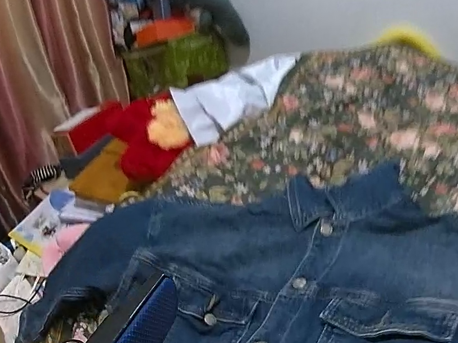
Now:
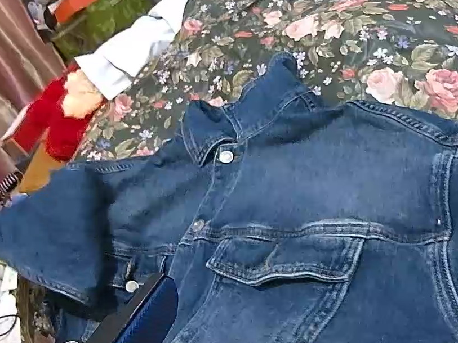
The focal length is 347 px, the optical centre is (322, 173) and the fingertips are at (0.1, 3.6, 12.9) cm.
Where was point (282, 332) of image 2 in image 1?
out of view
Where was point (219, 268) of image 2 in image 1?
[334, 320]
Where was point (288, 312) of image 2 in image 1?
out of view
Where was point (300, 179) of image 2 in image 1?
[400, 263]
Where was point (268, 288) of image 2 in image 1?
[381, 340]
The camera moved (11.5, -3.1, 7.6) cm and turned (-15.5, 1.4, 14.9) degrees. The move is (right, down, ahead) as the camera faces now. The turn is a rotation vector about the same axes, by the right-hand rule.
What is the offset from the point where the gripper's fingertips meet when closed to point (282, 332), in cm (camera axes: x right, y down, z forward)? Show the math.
In image 1: out of view, so can't triangulate
Depth by eye ≈ 19.3 cm
Right of the camera ≈ -2.4 cm
Down from the camera ≈ 9.7 cm
From the fingertips = (right, down, depth) - fingertips = (-2.4, 9.7, 19.3) - (0.1, 3.6, 12.9) = (-2.5, 6.1, 6.4) cm
If I closed now, would that point be between the fingertips? no
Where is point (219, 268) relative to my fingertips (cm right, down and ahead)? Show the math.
In image 1: (334, 320)
Lens distortion: too large to triangulate
Depth by eye ≈ 27.6 cm
Right of the camera ≈ -8.7 cm
Down from the camera ≈ 8.1 cm
From the fingertips = (right, down, depth) - fingertips = (-8.7, 8.1, 27.6) - (0.1, 3.6, 12.9) = (-8.8, 4.5, 14.7) cm
If I closed now, would that point be between the fingertips? no
